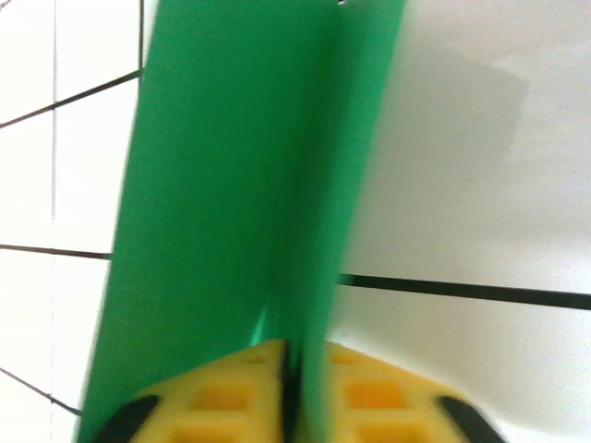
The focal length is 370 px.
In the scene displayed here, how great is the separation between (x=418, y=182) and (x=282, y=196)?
0.051 metres

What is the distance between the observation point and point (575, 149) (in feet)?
0.303

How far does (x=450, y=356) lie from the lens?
4.27 inches

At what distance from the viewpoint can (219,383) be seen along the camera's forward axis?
0.233 feet

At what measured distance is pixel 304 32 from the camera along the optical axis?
13.1 cm

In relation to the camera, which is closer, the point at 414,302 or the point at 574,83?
the point at 574,83

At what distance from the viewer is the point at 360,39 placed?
0.127 metres

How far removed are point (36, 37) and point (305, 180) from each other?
0.268 meters

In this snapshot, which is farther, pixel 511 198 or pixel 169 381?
pixel 511 198

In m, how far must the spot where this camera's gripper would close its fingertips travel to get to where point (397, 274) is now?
0.044

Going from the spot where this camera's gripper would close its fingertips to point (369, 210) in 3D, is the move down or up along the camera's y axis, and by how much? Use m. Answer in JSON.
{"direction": "up", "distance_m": 0.038}

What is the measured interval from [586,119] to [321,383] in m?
0.092

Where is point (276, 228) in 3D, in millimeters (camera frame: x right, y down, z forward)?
(-7, 2, 142)

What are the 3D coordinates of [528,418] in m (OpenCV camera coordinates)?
(0.063, 0.052, 0.097)

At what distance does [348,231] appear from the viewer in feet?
0.417

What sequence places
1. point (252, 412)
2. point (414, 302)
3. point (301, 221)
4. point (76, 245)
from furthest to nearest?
point (76, 245)
point (301, 221)
point (414, 302)
point (252, 412)

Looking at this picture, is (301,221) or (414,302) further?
(301,221)

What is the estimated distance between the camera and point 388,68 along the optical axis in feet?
0.394

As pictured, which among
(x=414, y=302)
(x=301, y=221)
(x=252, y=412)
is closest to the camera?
(x=252, y=412)

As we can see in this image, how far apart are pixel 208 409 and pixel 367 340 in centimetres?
7.1

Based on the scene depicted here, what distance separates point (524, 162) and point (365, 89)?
55 mm

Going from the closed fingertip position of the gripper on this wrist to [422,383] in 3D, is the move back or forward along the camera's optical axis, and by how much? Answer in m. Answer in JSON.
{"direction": "back", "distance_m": 0.025}

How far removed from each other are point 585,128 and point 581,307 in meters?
0.045

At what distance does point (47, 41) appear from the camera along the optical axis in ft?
0.859

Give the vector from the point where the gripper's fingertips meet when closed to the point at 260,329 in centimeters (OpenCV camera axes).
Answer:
(-1.5, 0.9, 5.4)

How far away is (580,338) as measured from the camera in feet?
0.300

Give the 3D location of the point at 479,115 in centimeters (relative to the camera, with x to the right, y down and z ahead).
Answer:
(5.4, -3.1, 10.5)
